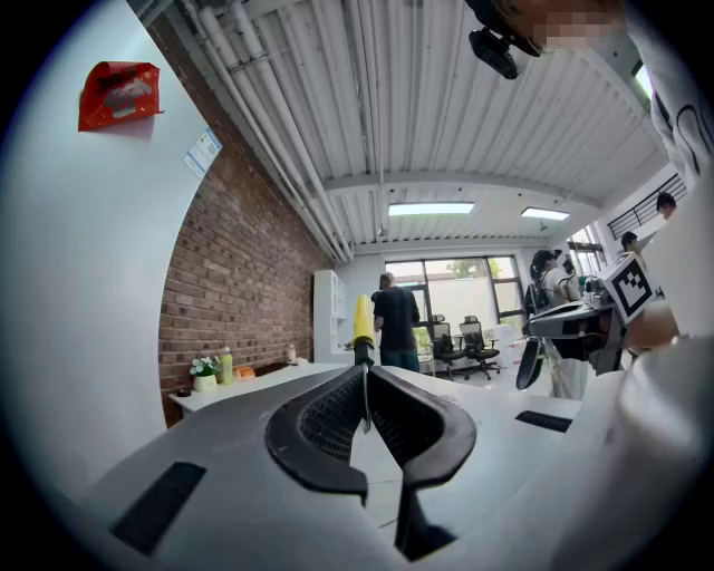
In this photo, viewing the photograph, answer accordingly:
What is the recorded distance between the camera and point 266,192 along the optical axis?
1.372 meters

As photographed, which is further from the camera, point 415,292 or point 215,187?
point 415,292

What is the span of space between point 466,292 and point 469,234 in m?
1.323

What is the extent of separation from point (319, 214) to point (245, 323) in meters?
1.582

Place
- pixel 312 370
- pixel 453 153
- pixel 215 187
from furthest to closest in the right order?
pixel 453 153 → pixel 312 370 → pixel 215 187

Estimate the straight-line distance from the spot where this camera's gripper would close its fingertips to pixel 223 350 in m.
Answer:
1.125

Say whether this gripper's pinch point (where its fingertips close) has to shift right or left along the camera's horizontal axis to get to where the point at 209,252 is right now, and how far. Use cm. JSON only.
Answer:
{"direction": "left", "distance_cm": 92.2}

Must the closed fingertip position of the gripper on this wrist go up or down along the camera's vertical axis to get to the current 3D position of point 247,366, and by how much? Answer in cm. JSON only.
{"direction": "down", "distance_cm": 54.9}

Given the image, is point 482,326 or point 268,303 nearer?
point 268,303

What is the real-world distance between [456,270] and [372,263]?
204.0cm

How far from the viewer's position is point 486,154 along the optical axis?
1.462m

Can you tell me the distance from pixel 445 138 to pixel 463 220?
71.63 inches

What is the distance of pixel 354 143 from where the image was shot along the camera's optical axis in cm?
151.1

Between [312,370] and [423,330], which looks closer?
[312,370]

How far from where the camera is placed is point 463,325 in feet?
9.749

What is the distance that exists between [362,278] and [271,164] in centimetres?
262.4

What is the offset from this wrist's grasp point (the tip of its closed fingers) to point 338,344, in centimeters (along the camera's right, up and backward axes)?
(-43.6, -109.8, -303.1)

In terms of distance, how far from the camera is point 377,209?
2544mm

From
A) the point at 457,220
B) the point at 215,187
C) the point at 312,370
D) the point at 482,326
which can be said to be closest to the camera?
the point at 215,187

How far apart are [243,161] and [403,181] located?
1.665 metres

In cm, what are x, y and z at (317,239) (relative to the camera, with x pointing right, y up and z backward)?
(-73.4, 77.1, -275.8)

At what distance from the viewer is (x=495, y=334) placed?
2.659m

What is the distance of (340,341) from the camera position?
10.445 feet

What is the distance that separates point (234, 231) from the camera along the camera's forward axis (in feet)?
3.344

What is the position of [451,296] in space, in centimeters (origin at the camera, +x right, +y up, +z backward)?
(205.0, -26.2, -355.7)

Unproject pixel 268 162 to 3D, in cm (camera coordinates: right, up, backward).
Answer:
(-89.6, 118.9, -130.5)

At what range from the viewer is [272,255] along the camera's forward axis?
1.500 meters
